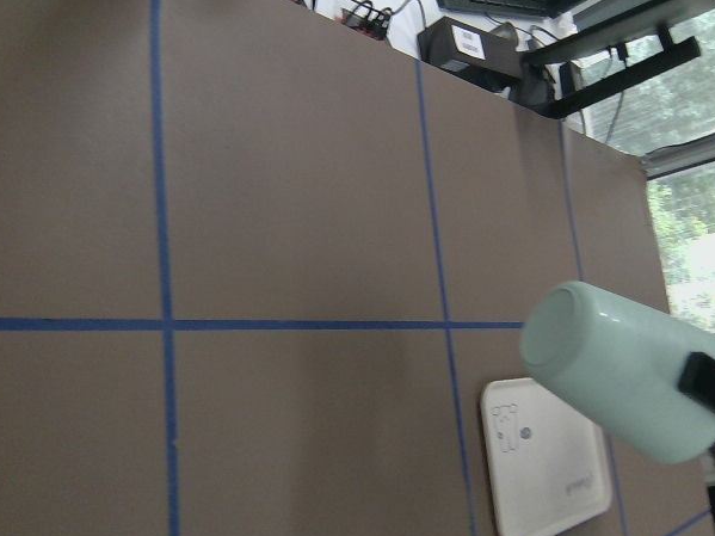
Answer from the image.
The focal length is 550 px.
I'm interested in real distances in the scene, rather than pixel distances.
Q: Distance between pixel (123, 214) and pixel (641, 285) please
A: Around 109.4 cm.
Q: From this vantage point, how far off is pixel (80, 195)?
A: Around 47.7 cm.
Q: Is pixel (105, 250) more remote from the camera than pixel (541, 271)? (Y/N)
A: N.
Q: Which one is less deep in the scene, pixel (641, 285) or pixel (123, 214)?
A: Pixel (123, 214).
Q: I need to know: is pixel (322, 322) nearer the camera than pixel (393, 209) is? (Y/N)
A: Y.
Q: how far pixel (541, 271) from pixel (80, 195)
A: Around 73.1 cm.
